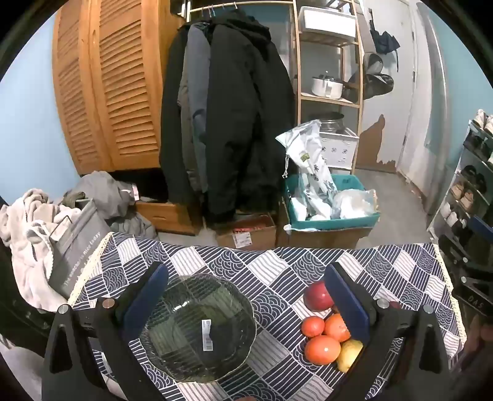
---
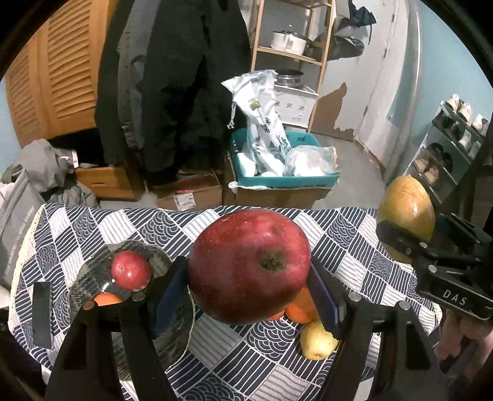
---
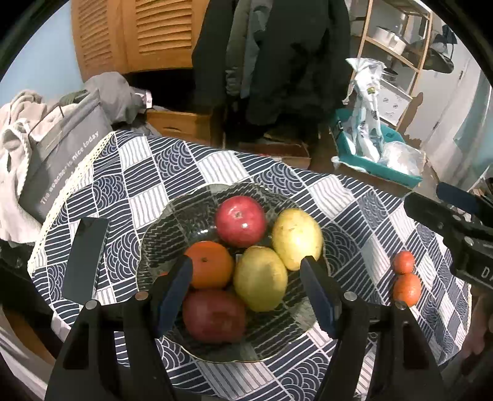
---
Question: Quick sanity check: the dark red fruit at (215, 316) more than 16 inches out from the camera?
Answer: no

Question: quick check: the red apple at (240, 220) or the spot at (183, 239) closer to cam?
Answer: the red apple at (240, 220)

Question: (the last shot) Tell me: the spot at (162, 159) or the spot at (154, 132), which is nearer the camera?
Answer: the spot at (162, 159)

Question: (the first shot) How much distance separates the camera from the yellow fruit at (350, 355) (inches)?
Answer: 8.6 inches

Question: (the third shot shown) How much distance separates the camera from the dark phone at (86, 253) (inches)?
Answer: 8.9 inches

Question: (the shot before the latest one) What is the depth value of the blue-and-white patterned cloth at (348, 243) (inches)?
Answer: 15.8 inches

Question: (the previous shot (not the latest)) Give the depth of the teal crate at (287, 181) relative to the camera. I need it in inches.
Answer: 21.8 inches

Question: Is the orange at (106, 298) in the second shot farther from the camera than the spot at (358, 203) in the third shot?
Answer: no

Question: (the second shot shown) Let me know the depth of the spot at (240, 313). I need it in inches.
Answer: 3.3 inches

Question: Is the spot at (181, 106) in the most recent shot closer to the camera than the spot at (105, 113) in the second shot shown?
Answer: no

